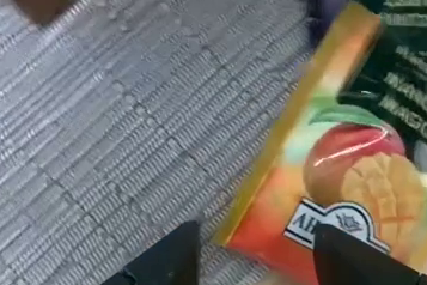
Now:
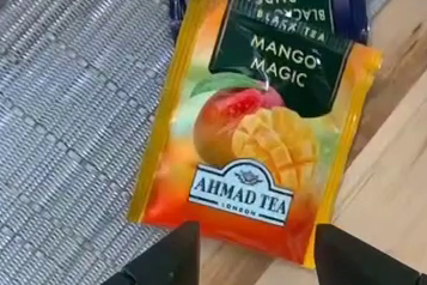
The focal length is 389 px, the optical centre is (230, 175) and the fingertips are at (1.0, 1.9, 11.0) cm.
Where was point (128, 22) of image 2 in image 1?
[251, 3]
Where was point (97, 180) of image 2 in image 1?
[196, 175]
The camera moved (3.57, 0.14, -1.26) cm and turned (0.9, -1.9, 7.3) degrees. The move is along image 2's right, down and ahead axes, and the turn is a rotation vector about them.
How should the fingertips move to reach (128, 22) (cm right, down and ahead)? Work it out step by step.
In image 1: (251, 3)
Lens distortion: small
Without the rotation = (251, 3) rotated by (-0.9, 1.9, -7.3) degrees = (242, 8)
Parallax in x = 242 - 128 = 114 px
Pixels from centre = 242 - 230 = 12 px
Depth = (focal length · move right - pixels from centre · move ahead) / parallax = (389 · 3.57 - 12 · (-1.26)) / 114 = (1388.73 - (-15.12)) / 114 = 1403.85 / 114 = 12.3 cm
Right of the camera = (x - centre x) · depth / focal length = (128 - 230) · 12.3 / 389 = -3.2 cm
Down from the camera = (y - centre y) · depth / focal length = (22 - 175) · 12.3 / 389 = -4.8 cm
From the fingertips = (right, down, depth) - fingertips = (-3.2, -4.8, 12.3) - (1.0, 1.9, 11.0) = (-4.2, -6.7, 1.3) cm
Between the fingers? no
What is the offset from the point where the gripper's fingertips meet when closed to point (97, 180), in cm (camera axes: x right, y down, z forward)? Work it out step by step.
In image 1: (196, 175)
Lens distortion: small
Without the rotation = (196, 175) rotated by (-0.9, 1.9, -7.3) degrees = (210, 185)
Parallax in x = 210 - 97 = 113 px
Pixels from centre = 210 - 230 = -20 px
Depth = (focal length · move right - pixels from centre · move ahead) / parallax = (389 · 3.57 - (-20) · (-1.26)) / 113 = (1388.73 - 25.2) / 113 = 1363.53 / 113 = 12.1 cm
Right of the camera = (x - centre x) · depth / focal length = (97 - 230) · 12.1 / 389 = -4.1 cm
Down from the camera = (y - centre y) · depth / focal length = (180 - 175) · 12.1 / 389 = 0.2 cm
From the fingertips = (right, down, depth) - fingertips = (-4.1, 0.2, 12.1) - (1.0, 1.9, 11.0) = (-5.1, -1.7, 1.1) cm
Between the fingers? no
